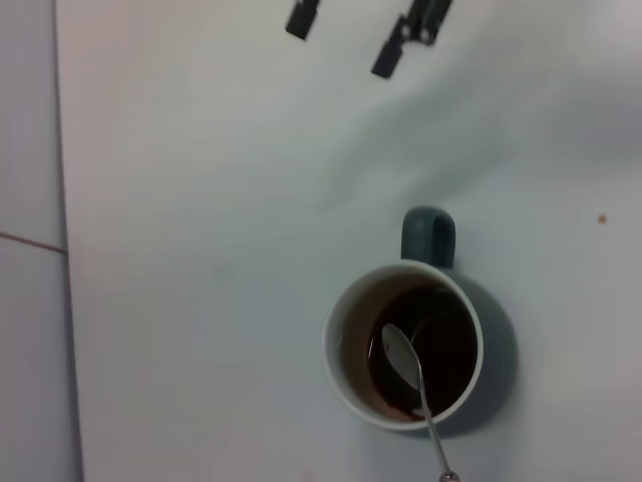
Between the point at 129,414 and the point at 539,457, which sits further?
the point at 129,414

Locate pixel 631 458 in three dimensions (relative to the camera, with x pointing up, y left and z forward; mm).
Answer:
(-108, -159, 309)

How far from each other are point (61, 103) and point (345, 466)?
39.7cm

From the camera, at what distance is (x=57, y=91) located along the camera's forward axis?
55.9 centimetres

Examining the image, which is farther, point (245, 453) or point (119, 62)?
point (119, 62)

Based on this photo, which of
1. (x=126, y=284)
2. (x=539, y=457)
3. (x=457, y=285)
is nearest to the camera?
(x=457, y=285)

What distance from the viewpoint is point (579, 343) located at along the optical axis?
331 millimetres

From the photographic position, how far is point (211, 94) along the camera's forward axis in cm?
47.9

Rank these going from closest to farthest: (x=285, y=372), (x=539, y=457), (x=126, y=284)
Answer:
1. (x=539, y=457)
2. (x=285, y=372)
3. (x=126, y=284)

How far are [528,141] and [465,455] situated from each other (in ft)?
0.610

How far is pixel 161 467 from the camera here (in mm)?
425

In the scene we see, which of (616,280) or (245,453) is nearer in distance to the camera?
(616,280)

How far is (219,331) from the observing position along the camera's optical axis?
428 mm

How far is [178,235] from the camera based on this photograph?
0.462 meters

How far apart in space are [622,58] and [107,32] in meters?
0.414

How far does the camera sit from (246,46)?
0.476 meters

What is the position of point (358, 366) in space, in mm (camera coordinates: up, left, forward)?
(-68, -25, 339)

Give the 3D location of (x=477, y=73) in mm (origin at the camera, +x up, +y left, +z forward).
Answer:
(108, -104, 391)

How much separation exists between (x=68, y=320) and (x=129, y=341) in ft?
0.220

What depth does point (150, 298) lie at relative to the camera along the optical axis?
1.507 feet

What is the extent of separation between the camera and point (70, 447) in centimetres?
45.6

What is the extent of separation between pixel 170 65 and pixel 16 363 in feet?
0.843

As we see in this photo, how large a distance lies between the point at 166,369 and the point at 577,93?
325 mm
